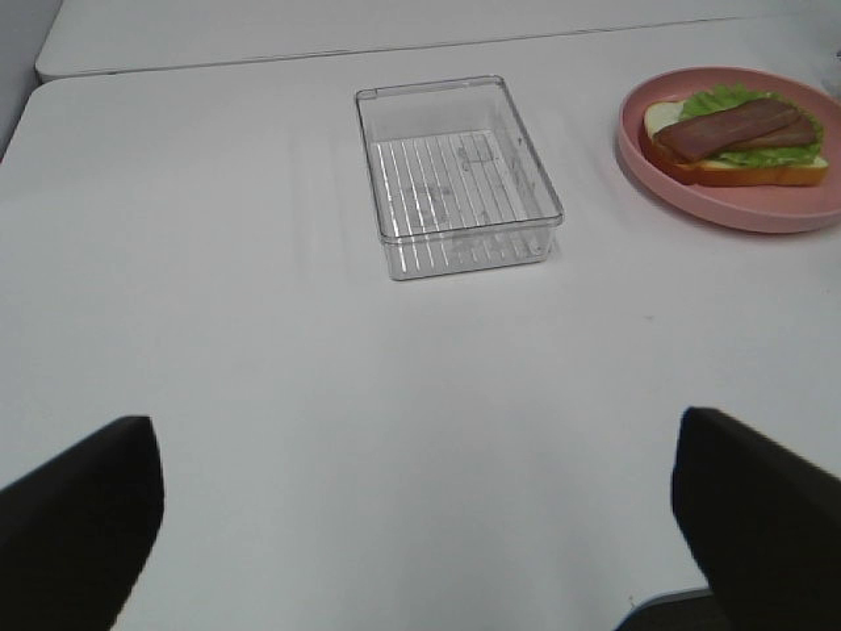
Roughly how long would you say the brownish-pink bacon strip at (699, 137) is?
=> ~117mm
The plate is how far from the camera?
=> ~525mm
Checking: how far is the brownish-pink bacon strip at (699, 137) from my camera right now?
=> ~536mm
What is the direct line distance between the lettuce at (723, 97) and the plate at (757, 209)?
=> ~125mm
